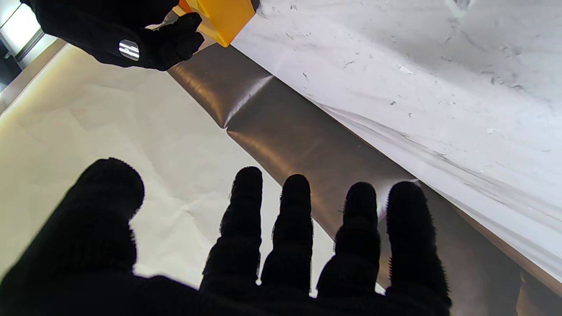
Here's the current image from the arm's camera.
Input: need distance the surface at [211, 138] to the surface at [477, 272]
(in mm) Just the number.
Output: 582
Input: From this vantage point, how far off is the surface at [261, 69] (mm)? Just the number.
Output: 604
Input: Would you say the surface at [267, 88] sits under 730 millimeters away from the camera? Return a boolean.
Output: True
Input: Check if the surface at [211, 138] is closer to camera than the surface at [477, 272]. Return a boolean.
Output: False
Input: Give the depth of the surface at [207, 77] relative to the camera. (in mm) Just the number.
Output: 634
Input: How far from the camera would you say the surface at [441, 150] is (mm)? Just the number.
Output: 299
